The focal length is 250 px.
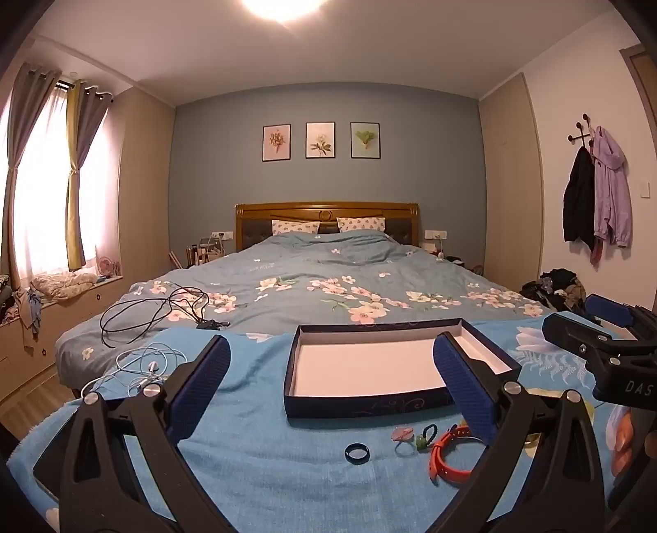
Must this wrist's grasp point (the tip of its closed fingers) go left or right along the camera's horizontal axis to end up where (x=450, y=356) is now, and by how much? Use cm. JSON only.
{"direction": "right", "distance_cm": 4.9}

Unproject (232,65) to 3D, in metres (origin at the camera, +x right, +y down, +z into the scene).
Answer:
(-0.931, -1.869, 1.682)

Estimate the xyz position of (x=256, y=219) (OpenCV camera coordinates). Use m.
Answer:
(-0.731, -0.441, 2.382)

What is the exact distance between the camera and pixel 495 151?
2066mm

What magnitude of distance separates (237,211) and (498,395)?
2637 millimetres

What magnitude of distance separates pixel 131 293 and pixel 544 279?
94.63 inches

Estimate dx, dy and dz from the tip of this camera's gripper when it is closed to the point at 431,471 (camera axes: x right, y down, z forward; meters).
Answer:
(0.086, 0.143, 0.019)

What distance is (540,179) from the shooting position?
146.7 centimetres

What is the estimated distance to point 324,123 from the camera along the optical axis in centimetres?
229.0

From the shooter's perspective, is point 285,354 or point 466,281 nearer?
point 285,354

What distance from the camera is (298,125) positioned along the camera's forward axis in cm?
230.0

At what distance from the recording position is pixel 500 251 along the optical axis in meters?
2.164

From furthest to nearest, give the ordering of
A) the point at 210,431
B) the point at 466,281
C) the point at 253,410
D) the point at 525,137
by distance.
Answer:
the point at 525,137, the point at 466,281, the point at 253,410, the point at 210,431

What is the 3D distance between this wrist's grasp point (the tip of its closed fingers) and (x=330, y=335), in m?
0.292

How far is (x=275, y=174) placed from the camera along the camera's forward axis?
7.861 feet

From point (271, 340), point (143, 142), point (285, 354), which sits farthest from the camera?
point (143, 142)

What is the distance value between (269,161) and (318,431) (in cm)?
255.2

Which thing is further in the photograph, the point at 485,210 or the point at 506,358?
the point at 485,210

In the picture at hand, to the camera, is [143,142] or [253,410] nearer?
[253,410]

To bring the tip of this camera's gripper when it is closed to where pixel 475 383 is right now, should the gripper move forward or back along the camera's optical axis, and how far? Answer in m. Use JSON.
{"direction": "back", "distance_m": 0.061}

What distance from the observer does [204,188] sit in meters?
2.429

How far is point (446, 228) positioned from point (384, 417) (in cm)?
255.9

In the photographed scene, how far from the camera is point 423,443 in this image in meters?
0.182

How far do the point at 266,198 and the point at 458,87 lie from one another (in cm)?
246.0

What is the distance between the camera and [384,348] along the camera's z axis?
0.389 m

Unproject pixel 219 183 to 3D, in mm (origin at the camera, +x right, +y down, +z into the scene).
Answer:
(-1190, -865, 2417)

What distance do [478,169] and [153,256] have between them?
368.7 cm
